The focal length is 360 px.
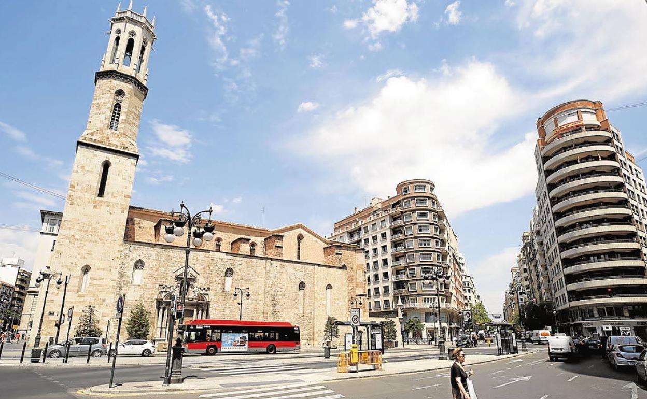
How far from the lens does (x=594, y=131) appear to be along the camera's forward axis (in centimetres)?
5300

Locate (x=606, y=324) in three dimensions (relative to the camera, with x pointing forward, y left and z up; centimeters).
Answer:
(4572, -3560, -1570)

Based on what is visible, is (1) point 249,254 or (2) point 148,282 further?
(1) point 249,254

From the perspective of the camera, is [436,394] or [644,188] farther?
[644,188]

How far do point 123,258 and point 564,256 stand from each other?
56056mm

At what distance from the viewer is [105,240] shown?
35.0 metres

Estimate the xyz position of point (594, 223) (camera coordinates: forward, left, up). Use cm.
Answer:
(5078, -3788, -330)

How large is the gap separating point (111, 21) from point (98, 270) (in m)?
27.3

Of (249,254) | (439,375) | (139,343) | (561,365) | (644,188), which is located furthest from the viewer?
(644,188)

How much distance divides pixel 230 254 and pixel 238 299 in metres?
5.23

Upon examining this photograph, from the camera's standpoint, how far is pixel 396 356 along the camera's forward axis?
27.8 meters

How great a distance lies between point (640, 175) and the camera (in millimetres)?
61844

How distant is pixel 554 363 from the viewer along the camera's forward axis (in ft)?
70.7

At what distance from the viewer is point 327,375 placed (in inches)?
613

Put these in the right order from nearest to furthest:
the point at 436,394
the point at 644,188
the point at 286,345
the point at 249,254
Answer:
the point at 436,394 → the point at 286,345 → the point at 249,254 → the point at 644,188

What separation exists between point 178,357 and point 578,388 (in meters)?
13.9

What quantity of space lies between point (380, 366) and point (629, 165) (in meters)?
63.1

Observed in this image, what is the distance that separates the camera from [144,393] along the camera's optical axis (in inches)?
442

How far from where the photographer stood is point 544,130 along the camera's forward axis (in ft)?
207

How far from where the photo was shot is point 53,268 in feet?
104

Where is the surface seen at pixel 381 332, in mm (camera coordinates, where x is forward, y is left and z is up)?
(28969, -4611, -10649)

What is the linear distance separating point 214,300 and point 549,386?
34274 millimetres
